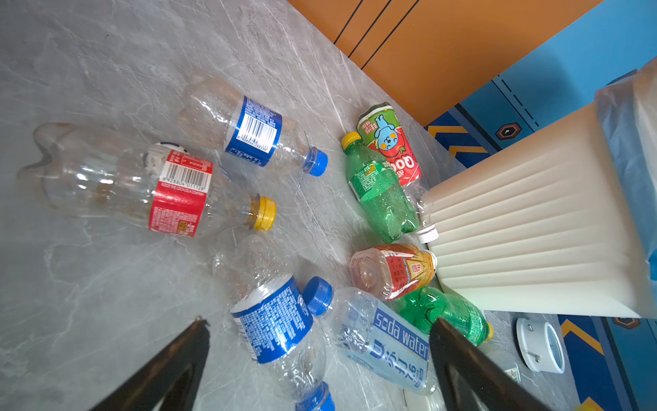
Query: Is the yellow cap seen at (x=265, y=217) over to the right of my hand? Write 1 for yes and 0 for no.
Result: 0
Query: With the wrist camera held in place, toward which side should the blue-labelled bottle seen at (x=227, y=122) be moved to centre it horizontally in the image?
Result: Right.
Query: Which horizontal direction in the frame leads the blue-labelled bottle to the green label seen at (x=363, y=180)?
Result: Right.
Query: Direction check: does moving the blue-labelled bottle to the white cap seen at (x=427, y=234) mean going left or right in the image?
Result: Right.
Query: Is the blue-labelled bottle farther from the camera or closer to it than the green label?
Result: Closer.
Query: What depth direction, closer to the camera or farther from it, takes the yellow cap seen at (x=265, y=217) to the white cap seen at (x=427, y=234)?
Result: Farther.
